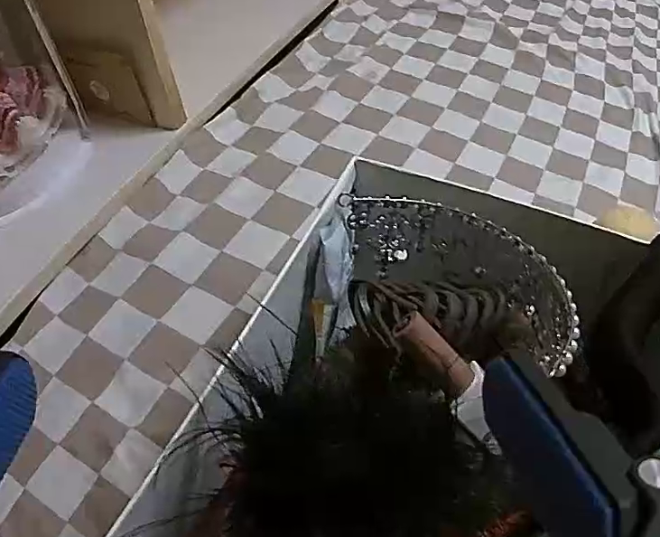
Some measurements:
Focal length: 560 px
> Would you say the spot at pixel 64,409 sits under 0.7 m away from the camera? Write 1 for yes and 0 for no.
1
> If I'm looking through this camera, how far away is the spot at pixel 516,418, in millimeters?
101 mm
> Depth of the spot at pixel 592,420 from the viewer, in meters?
0.09 m
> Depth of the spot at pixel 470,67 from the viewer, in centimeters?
59 cm
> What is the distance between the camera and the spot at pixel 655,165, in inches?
19 in
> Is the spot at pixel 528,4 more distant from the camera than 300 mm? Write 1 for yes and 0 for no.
1
